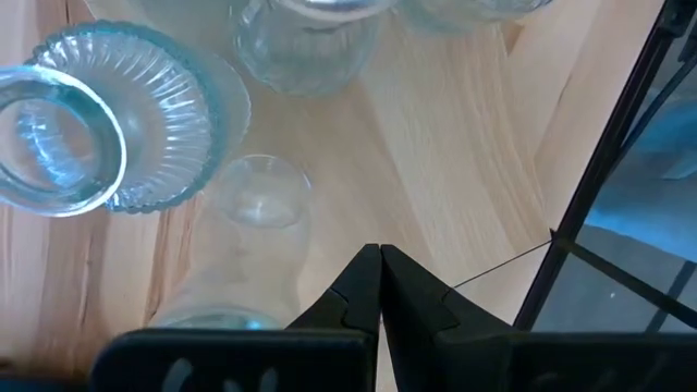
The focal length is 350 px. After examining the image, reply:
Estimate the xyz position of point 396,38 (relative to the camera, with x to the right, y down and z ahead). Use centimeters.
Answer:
(2.6, -9.0, 19.6)

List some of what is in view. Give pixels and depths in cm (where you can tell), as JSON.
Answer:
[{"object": "pale teal ribbed vase", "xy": [109, 120]}, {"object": "clear vase", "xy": [256, 196]}, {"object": "board", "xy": [457, 163], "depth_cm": 22.7}]

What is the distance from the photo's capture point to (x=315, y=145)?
209mm

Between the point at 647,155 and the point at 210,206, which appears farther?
the point at 647,155

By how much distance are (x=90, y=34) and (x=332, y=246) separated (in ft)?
0.552

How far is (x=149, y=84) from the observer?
0.094m

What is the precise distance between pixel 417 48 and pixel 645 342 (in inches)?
7.59

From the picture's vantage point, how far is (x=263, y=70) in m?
0.190

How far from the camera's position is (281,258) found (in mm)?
231

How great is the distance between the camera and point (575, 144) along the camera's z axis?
286mm

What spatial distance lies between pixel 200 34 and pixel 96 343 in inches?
9.65

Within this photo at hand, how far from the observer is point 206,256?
25.5cm

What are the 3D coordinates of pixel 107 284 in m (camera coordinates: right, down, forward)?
(-0.178, 0.063, 0.256)

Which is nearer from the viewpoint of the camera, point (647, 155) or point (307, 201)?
point (307, 201)

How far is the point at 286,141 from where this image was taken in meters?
0.205

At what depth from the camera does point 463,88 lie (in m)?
0.211

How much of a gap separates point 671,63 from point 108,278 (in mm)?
450

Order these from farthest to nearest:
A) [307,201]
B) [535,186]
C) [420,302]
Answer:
[535,186]
[307,201]
[420,302]
